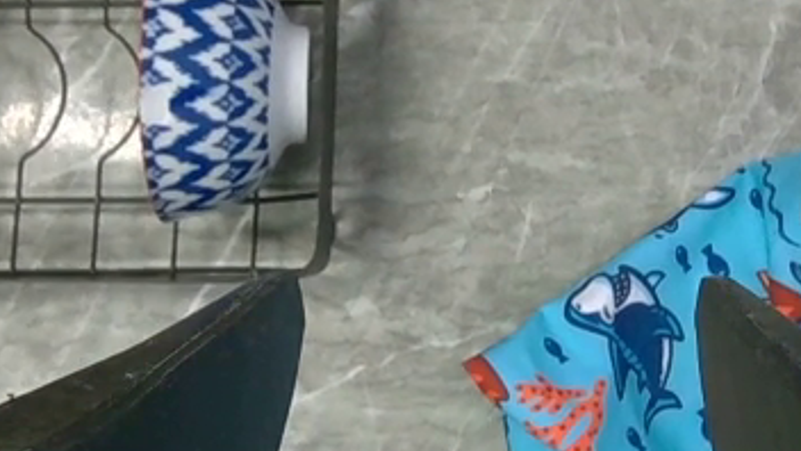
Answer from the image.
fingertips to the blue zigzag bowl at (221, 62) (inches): 8.3
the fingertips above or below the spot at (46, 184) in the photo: below
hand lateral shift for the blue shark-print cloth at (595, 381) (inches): right 1.4
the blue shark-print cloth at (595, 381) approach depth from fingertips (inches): 4.1
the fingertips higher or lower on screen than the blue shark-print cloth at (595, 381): higher
